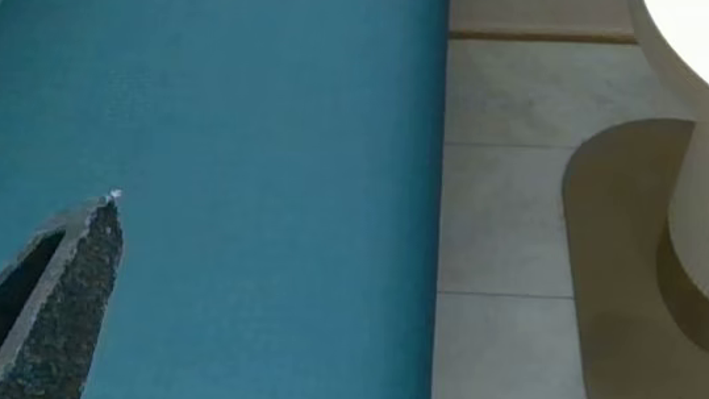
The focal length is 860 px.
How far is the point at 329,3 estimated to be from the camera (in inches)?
36.14

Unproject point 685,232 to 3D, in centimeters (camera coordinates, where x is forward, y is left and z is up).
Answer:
(109.8, -42.6, -4.3)

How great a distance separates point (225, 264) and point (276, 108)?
191 mm

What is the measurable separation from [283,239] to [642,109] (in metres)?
0.965

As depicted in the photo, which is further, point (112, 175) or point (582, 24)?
point (582, 24)

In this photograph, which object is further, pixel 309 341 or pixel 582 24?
pixel 582 24

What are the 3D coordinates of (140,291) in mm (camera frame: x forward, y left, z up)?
(647, 162, -70)

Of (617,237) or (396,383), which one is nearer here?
(396,383)

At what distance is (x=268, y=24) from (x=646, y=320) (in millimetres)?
651

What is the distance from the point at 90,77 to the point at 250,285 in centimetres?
32.1

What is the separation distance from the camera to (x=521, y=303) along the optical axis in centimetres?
119.4

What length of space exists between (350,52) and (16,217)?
350 mm

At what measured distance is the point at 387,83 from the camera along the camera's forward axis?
2.696 ft

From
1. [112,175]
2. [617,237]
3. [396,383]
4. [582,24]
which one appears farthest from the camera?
[582,24]

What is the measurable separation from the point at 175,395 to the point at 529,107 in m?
1.039

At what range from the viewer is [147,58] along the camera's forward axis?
861 millimetres

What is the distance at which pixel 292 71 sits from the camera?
0.838 metres

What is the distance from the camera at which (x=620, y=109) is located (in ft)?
4.795

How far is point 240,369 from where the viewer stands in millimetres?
593

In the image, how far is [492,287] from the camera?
3.989ft

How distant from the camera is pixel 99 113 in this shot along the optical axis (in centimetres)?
80.3

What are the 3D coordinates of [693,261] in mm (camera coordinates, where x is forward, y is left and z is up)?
(1084, -432, -79)

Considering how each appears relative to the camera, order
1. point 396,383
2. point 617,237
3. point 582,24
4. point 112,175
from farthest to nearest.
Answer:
point 582,24 > point 617,237 > point 112,175 > point 396,383
